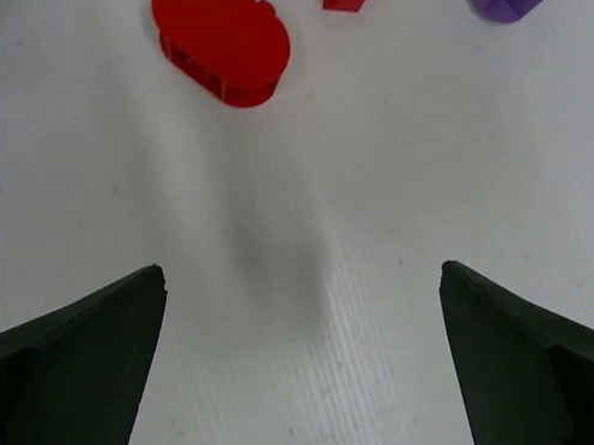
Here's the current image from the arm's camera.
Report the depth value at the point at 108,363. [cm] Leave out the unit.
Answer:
11.1
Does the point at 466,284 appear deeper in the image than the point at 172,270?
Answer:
no
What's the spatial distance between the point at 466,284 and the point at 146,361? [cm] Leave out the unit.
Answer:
9.0
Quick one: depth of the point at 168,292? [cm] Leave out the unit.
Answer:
22.3
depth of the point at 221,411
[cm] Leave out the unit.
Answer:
22.5
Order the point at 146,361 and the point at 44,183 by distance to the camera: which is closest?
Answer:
point at 146,361
